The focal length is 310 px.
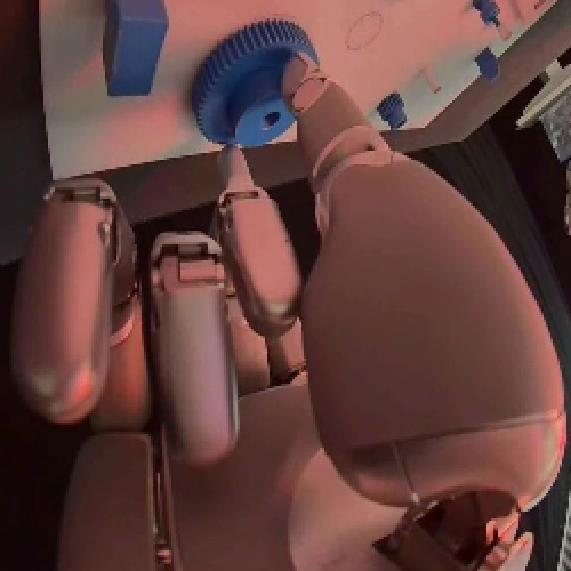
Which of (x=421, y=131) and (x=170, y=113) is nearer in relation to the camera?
(x=170, y=113)

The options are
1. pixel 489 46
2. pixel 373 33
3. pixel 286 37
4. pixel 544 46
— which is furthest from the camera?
pixel 544 46

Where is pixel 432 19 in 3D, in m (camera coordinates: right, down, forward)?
(0.090, -0.129, 0.144)

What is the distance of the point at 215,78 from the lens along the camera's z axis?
10.3 cm

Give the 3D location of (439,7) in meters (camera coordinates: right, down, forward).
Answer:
(0.092, -0.130, 0.136)

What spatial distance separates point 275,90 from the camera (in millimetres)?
110

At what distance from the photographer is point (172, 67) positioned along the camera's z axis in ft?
0.330

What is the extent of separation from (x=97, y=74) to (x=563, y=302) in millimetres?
2928

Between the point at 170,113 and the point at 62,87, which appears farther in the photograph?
the point at 170,113

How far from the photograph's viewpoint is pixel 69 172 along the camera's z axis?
0.120 meters

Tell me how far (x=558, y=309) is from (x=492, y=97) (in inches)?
88.30

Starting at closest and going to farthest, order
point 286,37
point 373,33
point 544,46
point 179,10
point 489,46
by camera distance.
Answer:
point 179,10 < point 286,37 < point 373,33 < point 489,46 < point 544,46

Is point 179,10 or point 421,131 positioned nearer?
point 179,10

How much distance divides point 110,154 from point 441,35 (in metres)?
0.218

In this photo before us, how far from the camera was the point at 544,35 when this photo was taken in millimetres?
256

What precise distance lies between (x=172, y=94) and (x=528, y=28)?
364 mm

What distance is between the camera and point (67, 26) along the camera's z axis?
0.065 metres

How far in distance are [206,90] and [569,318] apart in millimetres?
2983

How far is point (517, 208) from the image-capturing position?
72.82 inches

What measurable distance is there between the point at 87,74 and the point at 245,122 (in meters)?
0.063

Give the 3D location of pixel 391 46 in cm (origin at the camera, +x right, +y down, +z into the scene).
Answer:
(6.4, -11.5, 15.5)

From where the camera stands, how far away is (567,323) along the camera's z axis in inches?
72.40

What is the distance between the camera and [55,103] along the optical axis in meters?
0.086
